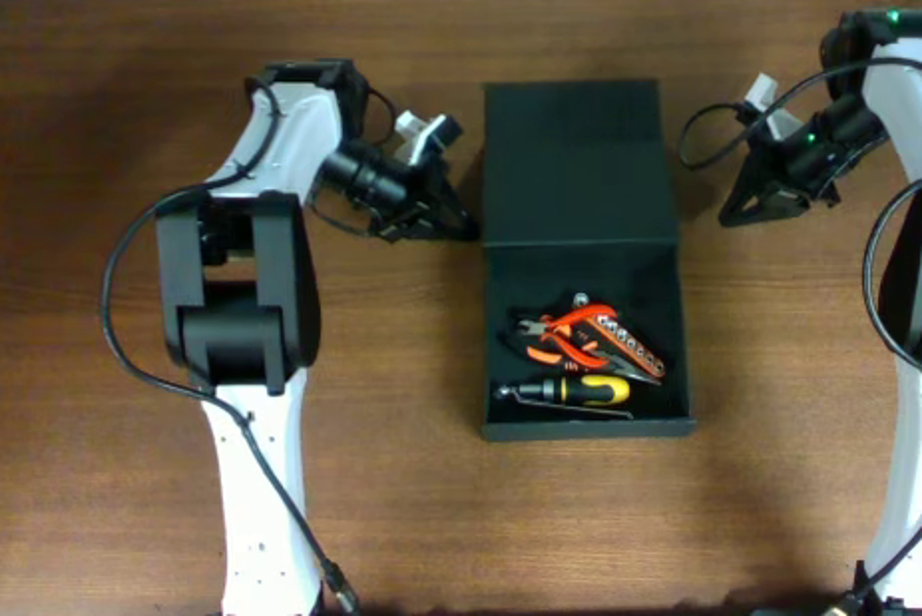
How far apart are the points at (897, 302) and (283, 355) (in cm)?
42.3
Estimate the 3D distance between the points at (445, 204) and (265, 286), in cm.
35.1
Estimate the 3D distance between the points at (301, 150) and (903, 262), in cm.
44.2
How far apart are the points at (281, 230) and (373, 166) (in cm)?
27.0
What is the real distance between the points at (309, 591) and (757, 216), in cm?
52.8
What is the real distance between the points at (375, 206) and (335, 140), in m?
0.121
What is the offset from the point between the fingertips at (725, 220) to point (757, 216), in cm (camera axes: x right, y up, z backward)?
2.3, 0.2, 4.2
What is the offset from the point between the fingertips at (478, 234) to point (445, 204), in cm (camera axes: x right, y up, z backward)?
-3.4, 3.0, 1.4
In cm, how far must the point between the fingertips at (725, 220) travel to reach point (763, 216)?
5.1
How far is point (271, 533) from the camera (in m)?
0.658
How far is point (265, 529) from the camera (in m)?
0.656
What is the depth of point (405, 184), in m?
0.878
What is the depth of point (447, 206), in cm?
93.9
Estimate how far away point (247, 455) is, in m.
0.641
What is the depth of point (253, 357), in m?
0.621
